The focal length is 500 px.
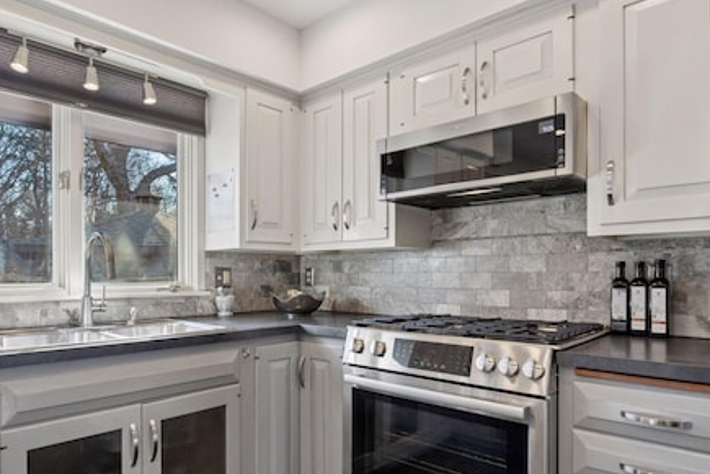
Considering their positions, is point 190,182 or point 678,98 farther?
point 190,182

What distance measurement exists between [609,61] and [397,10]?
1025 mm

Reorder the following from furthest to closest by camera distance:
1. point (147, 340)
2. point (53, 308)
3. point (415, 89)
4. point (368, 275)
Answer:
point (368, 275) > point (415, 89) > point (53, 308) > point (147, 340)

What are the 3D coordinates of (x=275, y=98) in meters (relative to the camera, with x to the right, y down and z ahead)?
(-0.48, -0.80, 2.93)

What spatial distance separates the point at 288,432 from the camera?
2.33 m

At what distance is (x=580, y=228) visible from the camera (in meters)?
2.31

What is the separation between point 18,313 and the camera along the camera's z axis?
78.9 inches

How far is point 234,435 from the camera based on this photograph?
6.87ft

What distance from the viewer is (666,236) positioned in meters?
2.06

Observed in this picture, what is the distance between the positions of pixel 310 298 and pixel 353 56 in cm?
130

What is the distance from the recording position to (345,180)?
2.79m

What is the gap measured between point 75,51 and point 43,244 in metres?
0.91

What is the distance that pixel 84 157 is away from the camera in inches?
93.5

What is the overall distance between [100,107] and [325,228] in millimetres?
1324

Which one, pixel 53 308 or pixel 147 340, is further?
pixel 53 308

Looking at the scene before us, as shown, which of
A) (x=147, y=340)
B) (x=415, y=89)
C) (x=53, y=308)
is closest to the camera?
(x=147, y=340)

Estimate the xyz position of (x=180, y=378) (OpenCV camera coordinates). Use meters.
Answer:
(-0.70, 0.56, 1.88)

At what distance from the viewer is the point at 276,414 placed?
7.48ft

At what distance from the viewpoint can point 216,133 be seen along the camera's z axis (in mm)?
2849

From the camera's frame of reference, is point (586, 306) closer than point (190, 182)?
Yes

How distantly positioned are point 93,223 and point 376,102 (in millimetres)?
1581

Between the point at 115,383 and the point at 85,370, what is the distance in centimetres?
12

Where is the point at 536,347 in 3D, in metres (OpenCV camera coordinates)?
(0.58, 0.37, 1.72)
